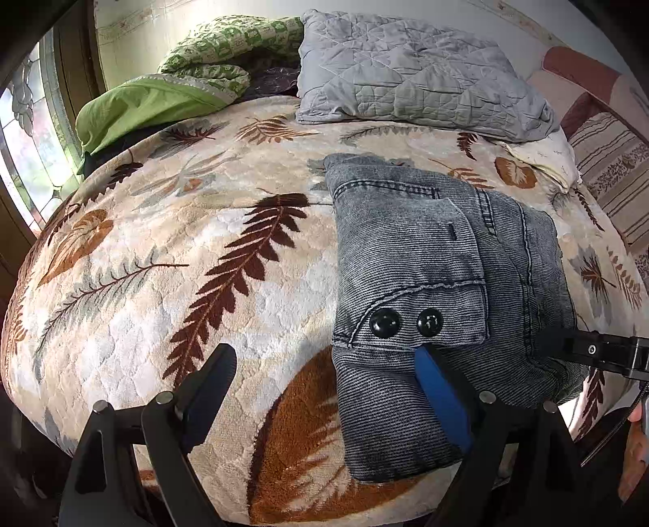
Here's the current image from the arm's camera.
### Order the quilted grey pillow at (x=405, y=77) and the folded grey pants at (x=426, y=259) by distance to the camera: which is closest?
folded grey pants

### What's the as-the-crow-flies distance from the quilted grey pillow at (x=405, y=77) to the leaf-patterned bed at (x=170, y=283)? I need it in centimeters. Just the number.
51.8

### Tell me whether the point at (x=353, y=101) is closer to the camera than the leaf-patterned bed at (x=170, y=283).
No

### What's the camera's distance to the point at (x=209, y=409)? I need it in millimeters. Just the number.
77

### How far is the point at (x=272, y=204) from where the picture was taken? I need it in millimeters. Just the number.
239

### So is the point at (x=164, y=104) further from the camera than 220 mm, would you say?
Yes

